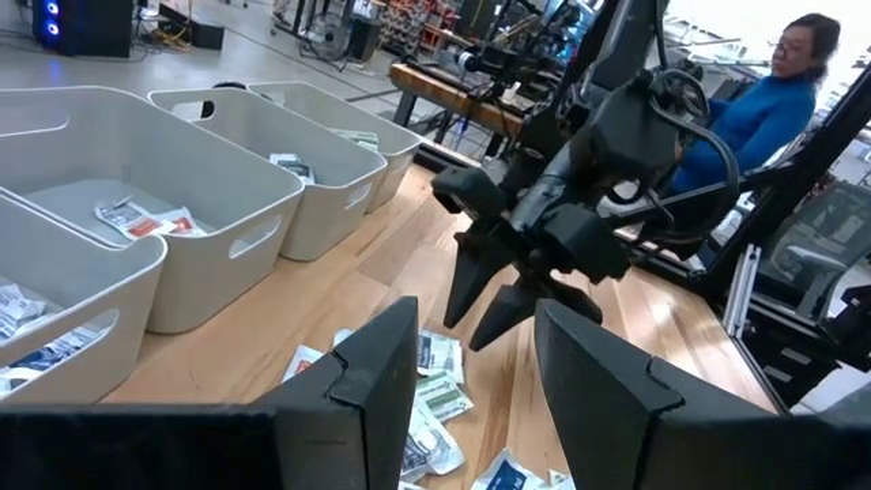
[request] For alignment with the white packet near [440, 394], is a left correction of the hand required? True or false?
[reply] true
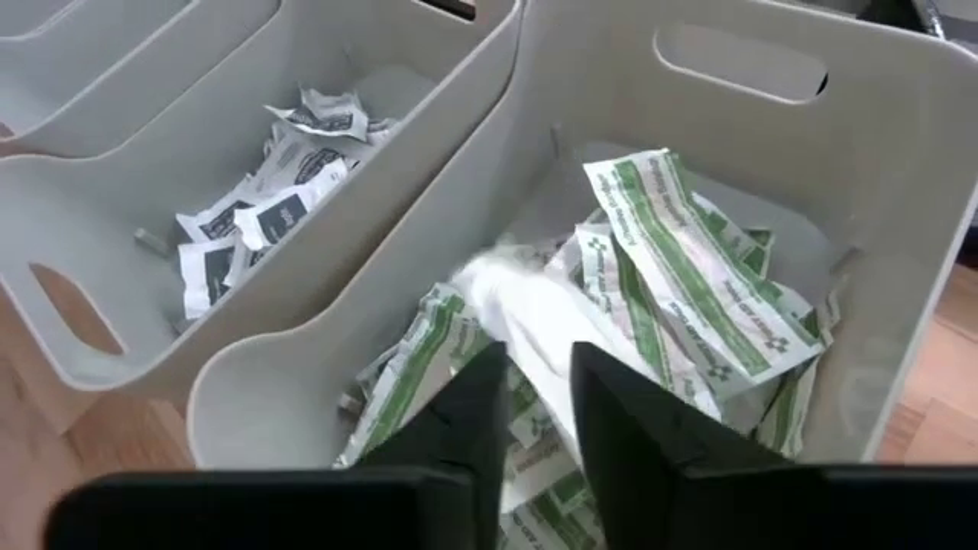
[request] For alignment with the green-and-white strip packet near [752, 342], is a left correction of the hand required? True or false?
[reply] false
